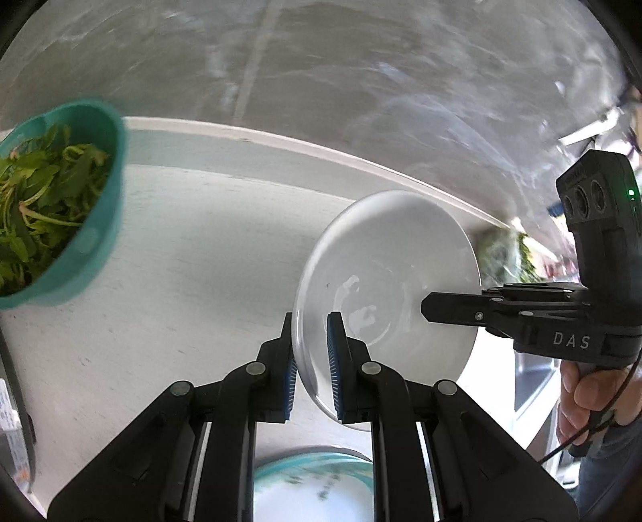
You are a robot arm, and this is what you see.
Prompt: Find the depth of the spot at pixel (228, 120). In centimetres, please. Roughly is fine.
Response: 23 cm.

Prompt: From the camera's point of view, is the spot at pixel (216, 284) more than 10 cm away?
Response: Yep.

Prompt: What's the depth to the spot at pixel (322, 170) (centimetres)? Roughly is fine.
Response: 30 cm or so.

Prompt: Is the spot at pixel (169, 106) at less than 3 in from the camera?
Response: Nope.

